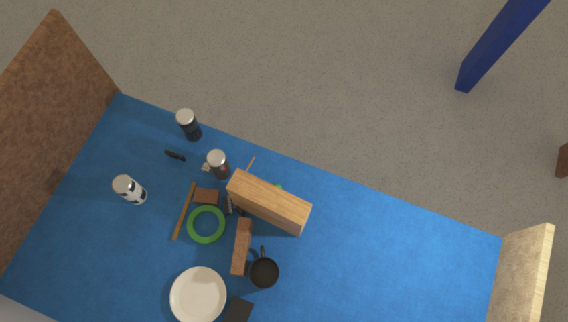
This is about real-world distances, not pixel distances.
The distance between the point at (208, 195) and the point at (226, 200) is 54 mm.
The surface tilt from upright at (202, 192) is 90 degrees.
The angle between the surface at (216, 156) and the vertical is 90 degrees.
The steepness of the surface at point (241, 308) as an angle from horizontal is 0 degrees.
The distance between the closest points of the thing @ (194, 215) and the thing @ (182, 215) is 17 mm.
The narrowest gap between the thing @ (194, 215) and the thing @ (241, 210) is 36 mm.
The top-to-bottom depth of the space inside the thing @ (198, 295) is 13 mm.
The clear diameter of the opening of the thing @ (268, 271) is 78 mm.
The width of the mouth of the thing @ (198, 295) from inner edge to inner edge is 147 mm.
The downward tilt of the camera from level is 70 degrees.
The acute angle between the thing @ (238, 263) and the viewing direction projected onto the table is 6 degrees.
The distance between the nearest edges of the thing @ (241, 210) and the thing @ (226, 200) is 8 mm.
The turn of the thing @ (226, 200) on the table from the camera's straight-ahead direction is 11 degrees.
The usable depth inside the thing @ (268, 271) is 62 mm.
